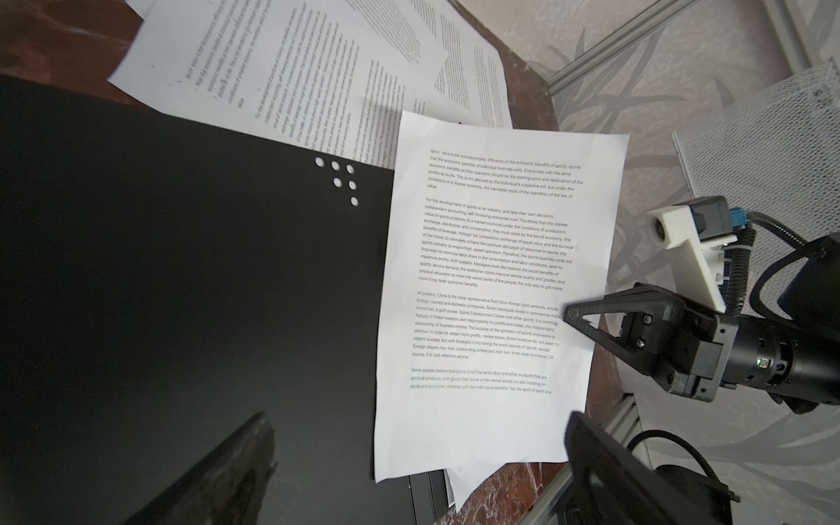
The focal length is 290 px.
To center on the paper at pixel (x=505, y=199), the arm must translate right.
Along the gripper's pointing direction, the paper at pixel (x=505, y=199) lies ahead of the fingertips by 0.216 m.
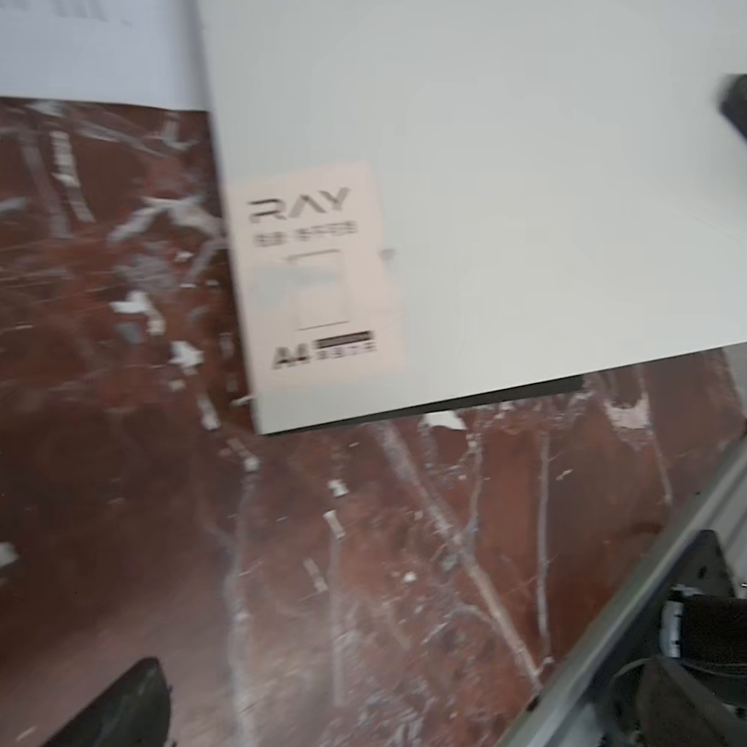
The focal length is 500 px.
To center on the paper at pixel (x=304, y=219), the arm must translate left.
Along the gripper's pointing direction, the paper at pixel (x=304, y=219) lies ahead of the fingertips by 0.142 m.
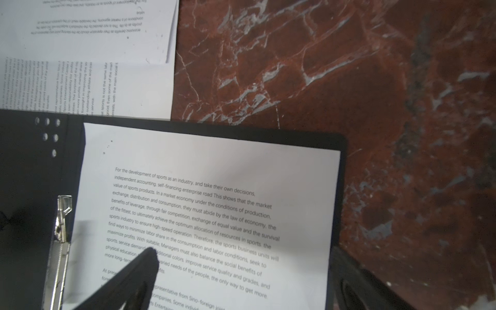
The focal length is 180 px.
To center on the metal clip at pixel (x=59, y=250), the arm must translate left.
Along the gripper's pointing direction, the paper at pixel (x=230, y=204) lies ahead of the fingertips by 0.040 m.
